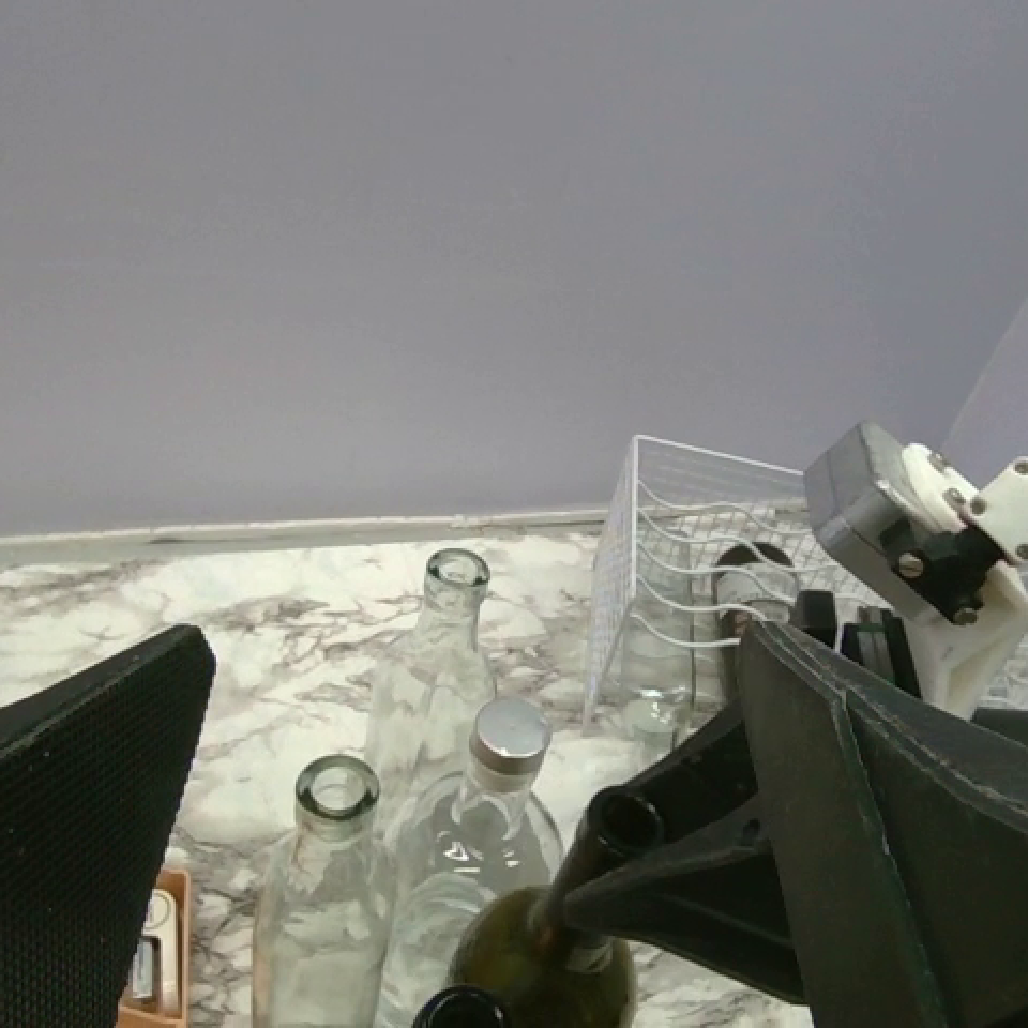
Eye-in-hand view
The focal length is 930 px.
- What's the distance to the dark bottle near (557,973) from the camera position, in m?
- It's roughly 0.332 meters from the lens.
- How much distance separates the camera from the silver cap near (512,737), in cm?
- Approximately 39.1 centimeters.
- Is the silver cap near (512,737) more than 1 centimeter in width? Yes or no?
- Yes
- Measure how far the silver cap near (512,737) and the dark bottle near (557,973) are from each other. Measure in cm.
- Around 9.4 centimeters, point to point.
